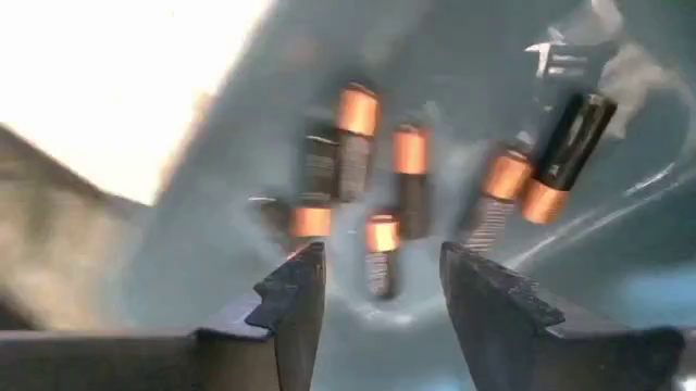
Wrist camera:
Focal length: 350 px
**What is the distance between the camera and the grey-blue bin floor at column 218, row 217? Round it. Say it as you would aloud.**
Nineteen centimetres.

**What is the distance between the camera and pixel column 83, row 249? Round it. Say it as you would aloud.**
Twenty-four centimetres.

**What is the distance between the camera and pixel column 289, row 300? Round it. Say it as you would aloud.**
Seven centimetres.

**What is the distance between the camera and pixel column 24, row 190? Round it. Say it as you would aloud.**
Twenty-two centimetres.

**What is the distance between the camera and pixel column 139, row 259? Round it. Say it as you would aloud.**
Twenty-three centimetres.

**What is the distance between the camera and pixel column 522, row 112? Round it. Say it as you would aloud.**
Thirteen centimetres.

